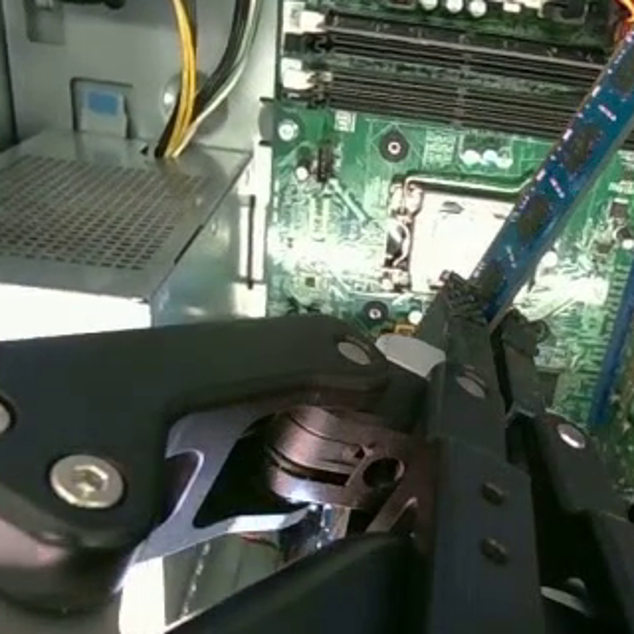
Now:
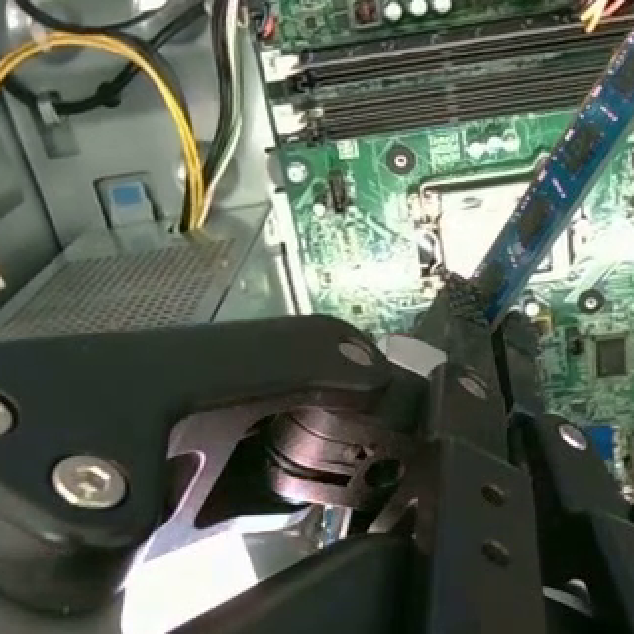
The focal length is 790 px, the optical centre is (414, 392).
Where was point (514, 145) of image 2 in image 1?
[506, 163]
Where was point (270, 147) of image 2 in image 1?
[266, 97]
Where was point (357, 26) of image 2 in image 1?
[388, 4]
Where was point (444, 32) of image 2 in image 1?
[472, 36]
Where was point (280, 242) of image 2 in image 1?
[250, 194]
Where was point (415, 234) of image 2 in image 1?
[388, 223]
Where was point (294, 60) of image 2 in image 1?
[319, 18]
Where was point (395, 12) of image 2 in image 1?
[430, 2]
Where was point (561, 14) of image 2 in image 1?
[586, 52]
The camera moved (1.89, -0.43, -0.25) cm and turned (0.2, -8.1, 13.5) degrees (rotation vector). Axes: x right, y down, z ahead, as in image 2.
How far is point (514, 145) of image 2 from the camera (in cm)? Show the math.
Same point in image 1: (506, 163)
Lens distortion: small
Without the rotation = (506, 163) rotated by (-0.2, 8.1, -13.5) degrees = (563, 132)
Disparity in x = 563 - 514 = 49 px
Pixels from centre = 563 - 414 = 149 px
Depth = (focal length * move right - pixels from centre * move ahead) / disparity = (790 * 1.89 - 149 * (-0.25)) / 49 = (1493.1 - (-37.25)) / 49 = 1530.35 / 49 = 31.2 cm
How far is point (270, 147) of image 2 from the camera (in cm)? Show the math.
Same point in image 1: (266, 97)
Lens distortion: small
Without the rotation = (266, 97) rotated by (-0.2, 8.1, -13.5) degrees = (316, 135)
Disparity in x = 316 - 270 = 46 px
Pixels from centre = 316 - 414 = -98 px
Depth = (focal length * move right - pixels from centre * move ahead) / disparity = (790 * 1.89 - (-98) * (-0.25)) / 46 = (1493.1 - 24.5) / 46 = 1468.6 / 46 = 31.9 cm
